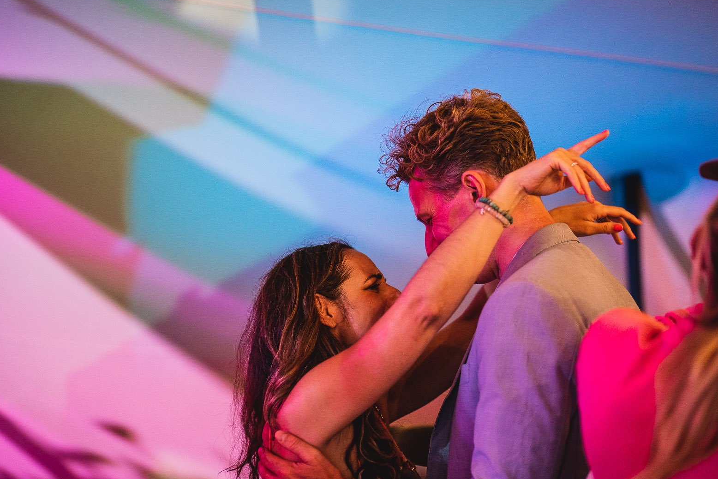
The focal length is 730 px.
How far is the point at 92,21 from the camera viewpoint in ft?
11.5

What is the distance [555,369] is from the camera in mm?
1389

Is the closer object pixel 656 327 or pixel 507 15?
pixel 656 327

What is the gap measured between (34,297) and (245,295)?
97cm

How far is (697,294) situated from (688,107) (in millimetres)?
3169

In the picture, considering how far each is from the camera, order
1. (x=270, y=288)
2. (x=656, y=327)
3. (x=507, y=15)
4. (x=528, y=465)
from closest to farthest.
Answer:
(x=656, y=327)
(x=528, y=465)
(x=270, y=288)
(x=507, y=15)

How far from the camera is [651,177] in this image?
13.3 ft

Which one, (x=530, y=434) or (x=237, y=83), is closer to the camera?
(x=530, y=434)

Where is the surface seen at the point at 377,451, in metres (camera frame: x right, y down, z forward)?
(0.04, 0.50, 1.72)

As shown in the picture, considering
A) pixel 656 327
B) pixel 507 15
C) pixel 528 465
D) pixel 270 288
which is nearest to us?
pixel 656 327

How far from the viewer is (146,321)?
359 centimetres

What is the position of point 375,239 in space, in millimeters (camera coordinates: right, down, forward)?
(92, 1, 3844)

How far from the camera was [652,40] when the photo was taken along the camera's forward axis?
346 centimetres

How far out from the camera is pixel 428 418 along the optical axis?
3768mm

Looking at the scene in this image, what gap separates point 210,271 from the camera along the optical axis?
3.65 meters

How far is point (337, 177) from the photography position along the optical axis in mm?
3748

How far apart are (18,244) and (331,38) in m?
1.74

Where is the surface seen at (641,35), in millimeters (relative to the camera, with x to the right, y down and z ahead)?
(1339, -966, 3436)

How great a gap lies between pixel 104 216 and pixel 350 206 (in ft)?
3.92

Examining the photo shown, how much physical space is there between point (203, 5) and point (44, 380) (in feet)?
6.20

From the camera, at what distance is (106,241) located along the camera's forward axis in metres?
3.58

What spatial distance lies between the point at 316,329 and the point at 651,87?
270cm

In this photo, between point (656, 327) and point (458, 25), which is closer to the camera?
point (656, 327)
